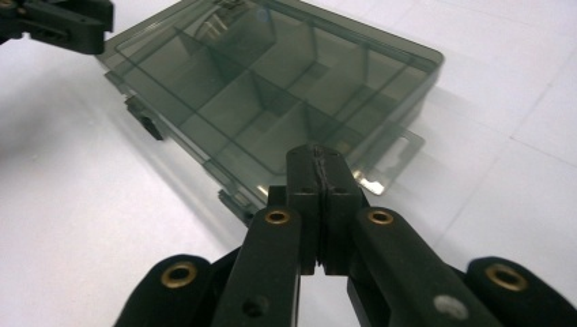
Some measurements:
| farther one between the spot at pixel 523,61 and the spot at pixel 378,19 | the spot at pixel 378,19 |
| distance from camera to the spot at pixel 323,81 | 0.180 m |
| the spot at pixel 53,228 z-depth | 0.214 m |
| foreground pick, the spot at pixel 391,192 vs the spot at pixel 330,30 | the spot at pixel 391,192 |
| the spot at pixel 196,112 distance from lens | 0.188 m |
